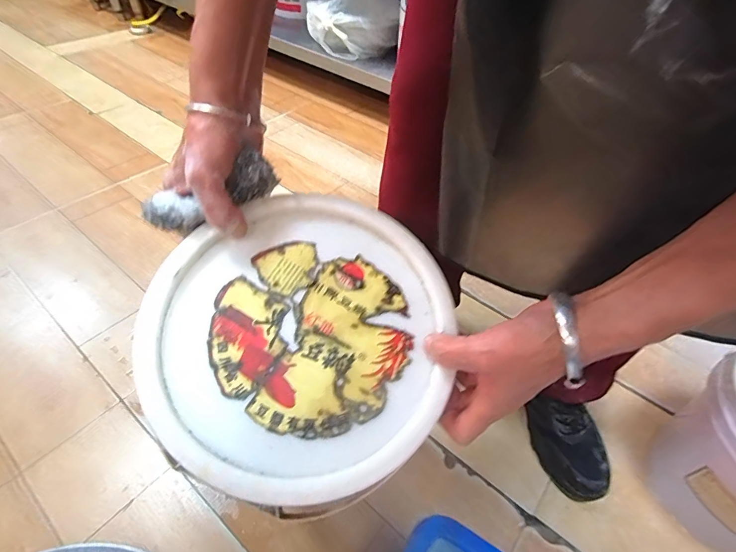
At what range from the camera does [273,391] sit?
29.4 cm

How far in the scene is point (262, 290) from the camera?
1.068 ft

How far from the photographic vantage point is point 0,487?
568mm

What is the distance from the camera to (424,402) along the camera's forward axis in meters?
0.298

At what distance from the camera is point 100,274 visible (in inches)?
34.02

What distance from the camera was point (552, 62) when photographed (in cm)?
37.7

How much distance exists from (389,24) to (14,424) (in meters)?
1.392

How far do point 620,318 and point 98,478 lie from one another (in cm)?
70.0

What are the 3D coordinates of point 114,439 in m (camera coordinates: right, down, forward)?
(-0.396, 0.256, 0.625)

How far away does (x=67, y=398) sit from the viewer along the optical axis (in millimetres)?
673

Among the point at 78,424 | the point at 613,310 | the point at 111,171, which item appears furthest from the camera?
the point at 111,171

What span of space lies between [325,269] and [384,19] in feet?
4.124

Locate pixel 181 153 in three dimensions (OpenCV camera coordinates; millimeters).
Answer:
(-147, -97, 316)

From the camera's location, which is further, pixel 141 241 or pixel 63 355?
pixel 141 241

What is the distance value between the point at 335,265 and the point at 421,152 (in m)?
0.225

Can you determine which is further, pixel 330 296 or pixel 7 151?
pixel 7 151

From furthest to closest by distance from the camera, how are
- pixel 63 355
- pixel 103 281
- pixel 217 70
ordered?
pixel 103 281 → pixel 63 355 → pixel 217 70

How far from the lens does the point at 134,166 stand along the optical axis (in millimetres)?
1175

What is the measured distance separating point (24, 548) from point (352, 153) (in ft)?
3.672

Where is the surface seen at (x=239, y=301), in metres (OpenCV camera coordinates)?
(-0.103, 0.020, 0.320)

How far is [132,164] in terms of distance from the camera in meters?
1.181

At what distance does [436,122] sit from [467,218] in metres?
0.115

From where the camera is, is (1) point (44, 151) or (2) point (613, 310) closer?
(2) point (613, 310)
